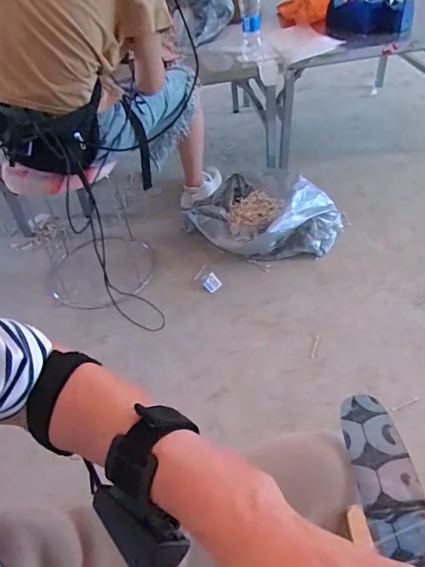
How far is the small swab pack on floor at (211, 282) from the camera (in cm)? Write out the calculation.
Edges: (205, 276), (217, 290)
Real span ≈ 5.8 cm
Apparent span = √((217 - 205)² + (290 - 276)²) = 18 px
Focal length ≈ 440 px
Depth = focal length · real span / apparent span = 440 · 5.8 / 18 = 141.8 cm
